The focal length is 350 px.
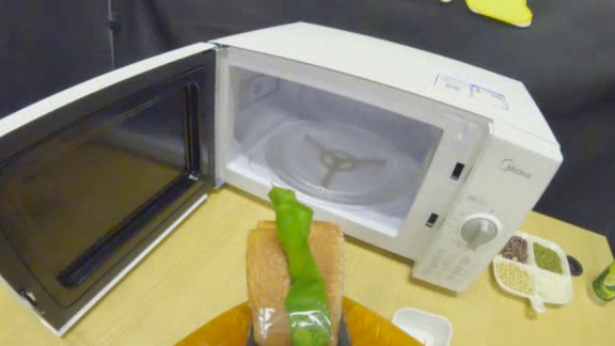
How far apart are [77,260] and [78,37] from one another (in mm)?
752

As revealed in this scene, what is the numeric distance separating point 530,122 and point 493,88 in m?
0.122

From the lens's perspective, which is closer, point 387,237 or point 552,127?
point 387,237

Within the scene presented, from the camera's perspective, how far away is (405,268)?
442mm

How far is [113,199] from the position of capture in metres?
0.326

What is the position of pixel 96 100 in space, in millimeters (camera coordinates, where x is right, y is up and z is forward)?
(-179, 69, 245)

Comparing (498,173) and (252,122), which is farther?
(252,122)

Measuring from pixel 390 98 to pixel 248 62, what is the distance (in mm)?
178

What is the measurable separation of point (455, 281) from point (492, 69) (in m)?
0.500

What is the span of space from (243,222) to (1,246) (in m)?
0.337

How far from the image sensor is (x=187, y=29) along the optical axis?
2.365ft

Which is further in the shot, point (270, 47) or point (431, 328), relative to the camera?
point (270, 47)

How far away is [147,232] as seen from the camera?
0.390m

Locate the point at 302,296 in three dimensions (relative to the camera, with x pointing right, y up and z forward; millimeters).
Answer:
(-1, -49, 113)

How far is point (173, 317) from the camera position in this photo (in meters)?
0.325

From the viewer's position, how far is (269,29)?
55.0cm

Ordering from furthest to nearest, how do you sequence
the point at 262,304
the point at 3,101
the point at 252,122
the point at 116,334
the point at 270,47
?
the point at 3,101 > the point at 252,122 > the point at 270,47 > the point at 116,334 > the point at 262,304

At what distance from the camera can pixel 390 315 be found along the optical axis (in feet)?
1.218

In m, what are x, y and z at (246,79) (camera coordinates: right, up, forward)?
(-0.086, 0.151, 0.463)

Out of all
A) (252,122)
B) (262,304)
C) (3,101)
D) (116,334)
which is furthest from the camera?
(3,101)

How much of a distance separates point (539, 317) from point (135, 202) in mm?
580

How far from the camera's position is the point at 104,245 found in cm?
32.9

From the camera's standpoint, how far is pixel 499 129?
0.287m
